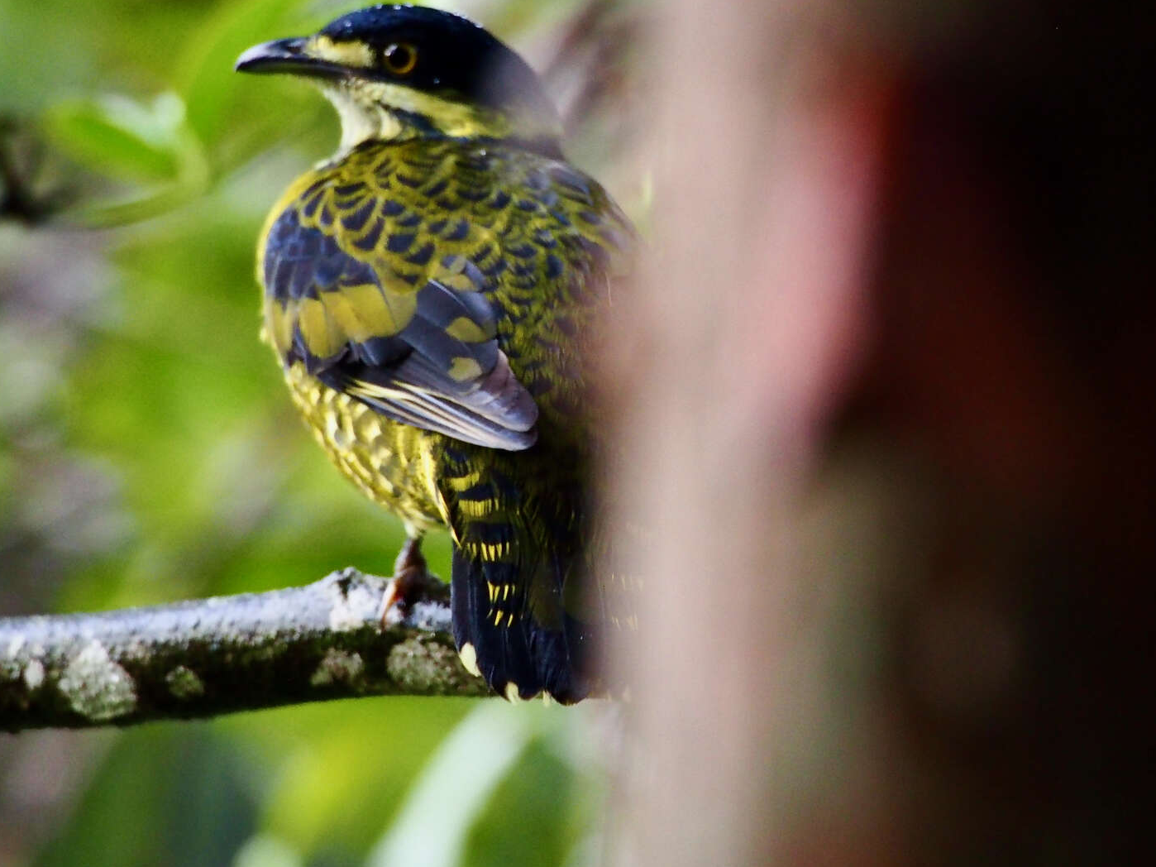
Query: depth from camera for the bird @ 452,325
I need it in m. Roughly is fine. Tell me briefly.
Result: The bird @ 452,325 appears at a camera distance of 0.59 m.
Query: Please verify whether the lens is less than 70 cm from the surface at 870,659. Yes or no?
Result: yes
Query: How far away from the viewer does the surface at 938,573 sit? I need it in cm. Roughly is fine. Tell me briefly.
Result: In camera coordinates, the surface at 938,573 has a depth of 34 cm.
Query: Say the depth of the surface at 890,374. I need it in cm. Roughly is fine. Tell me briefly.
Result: The camera sees the surface at 890,374 at a depth of 34 cm.
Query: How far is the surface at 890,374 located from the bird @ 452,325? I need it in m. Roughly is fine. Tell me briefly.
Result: The vector from the surface at 890,374 to the bird @ 452,325 has a length of 0.26 m.
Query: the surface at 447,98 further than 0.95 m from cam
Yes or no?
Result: no
